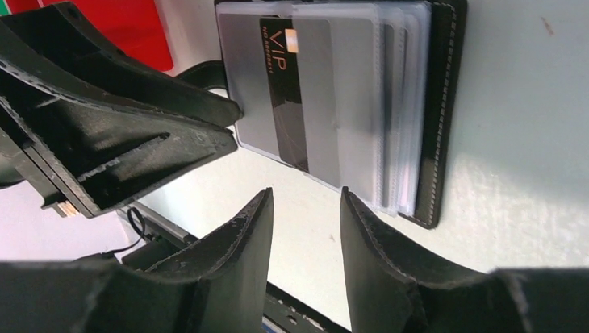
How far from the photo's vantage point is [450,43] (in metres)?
0.122

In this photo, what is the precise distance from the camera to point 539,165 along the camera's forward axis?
12.3cm

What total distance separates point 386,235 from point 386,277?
0.102 ft

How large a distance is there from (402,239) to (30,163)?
181 millimetres

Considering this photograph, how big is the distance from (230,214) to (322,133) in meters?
0.187

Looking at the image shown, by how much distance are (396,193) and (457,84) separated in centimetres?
5.7

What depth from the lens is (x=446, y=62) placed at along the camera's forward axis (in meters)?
0.126

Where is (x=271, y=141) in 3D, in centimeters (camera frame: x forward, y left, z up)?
(22.1, 1.4, 1.6)

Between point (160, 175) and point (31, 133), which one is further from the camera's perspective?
point (160, 175)

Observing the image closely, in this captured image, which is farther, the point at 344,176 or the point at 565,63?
the point at 344,176

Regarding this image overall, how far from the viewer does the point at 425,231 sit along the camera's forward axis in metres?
0.174

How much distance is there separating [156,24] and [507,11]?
10.33 inches

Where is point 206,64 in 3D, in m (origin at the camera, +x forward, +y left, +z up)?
(0.250, 0.062, 0.073)

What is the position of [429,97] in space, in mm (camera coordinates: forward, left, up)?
(136, -54, 28)

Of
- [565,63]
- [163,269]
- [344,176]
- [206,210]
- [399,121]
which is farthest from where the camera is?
[206,210]

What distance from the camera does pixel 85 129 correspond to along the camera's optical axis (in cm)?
17.8

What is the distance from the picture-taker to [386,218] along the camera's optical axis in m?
0.190

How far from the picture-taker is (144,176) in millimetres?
195

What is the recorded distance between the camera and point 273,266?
1.048 ft

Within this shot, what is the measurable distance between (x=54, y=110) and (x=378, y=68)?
6.07 inches

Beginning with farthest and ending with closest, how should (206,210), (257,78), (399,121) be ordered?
1. (206,210)
2. (257,78)
3. (399,121)

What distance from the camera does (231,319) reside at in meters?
0.070

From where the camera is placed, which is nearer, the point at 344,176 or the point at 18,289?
the point at 18,289
